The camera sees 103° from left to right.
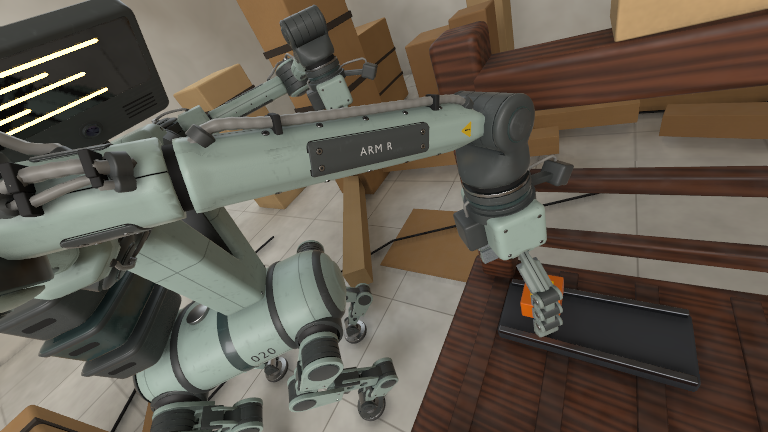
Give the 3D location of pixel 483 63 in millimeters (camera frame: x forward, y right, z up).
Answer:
(359, 116, 178)

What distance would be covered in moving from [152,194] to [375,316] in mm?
1190

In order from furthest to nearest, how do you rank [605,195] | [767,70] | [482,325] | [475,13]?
[475,13]
[605,195]
[482,325]
[767,70]

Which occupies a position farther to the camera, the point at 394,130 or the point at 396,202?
the point at 396,202

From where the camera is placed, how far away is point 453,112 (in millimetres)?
228

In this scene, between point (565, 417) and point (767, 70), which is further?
point (565, 417)

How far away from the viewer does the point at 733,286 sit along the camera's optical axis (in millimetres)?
893

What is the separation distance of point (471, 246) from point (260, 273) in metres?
0.623

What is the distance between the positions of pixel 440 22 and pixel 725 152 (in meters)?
2.590

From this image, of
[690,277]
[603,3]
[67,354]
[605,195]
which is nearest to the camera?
[67,354]

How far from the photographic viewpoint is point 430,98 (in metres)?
0.217

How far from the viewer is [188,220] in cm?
69.3

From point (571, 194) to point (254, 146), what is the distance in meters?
1.505

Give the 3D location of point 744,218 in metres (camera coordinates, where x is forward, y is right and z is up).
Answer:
(1.025, 1.200, -0.008)

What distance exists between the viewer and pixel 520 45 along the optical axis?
287.7cm

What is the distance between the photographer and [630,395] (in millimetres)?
407

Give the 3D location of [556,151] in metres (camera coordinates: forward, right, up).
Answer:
(1.519, 0.851, 0.318)

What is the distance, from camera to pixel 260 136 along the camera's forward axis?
165mm

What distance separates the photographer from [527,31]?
109.36 inches

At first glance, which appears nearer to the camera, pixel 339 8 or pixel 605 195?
pixel 605 195

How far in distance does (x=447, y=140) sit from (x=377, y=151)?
0.202 ft

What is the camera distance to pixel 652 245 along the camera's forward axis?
429 millimetres

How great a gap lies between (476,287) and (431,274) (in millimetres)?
701
